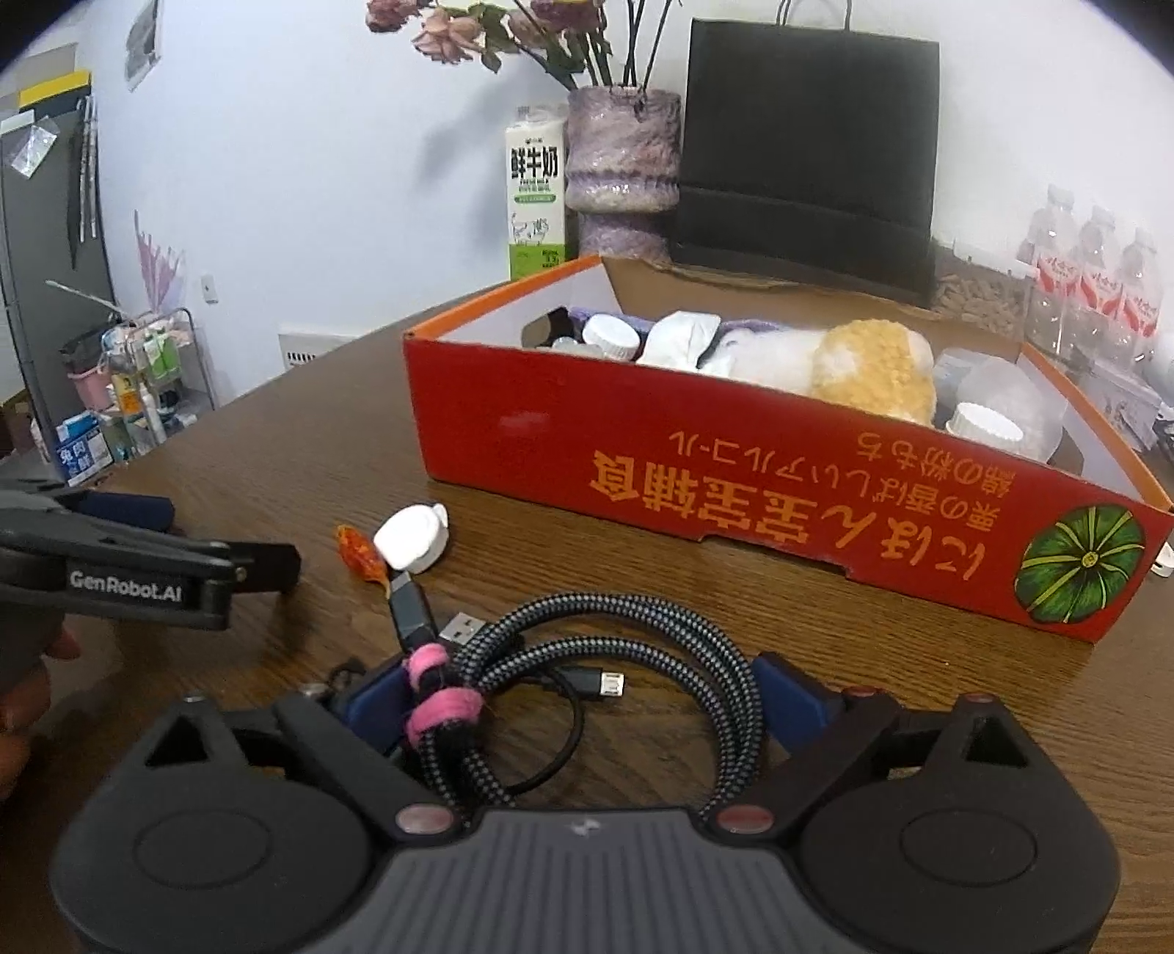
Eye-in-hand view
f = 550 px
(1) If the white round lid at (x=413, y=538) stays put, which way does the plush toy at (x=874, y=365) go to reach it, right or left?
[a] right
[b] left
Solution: b
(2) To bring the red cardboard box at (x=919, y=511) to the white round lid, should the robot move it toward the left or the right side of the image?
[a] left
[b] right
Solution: a
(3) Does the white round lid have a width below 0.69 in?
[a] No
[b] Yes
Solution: a
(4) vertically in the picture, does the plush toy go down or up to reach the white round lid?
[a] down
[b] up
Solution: a
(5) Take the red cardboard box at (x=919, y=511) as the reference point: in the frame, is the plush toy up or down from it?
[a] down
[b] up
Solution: b
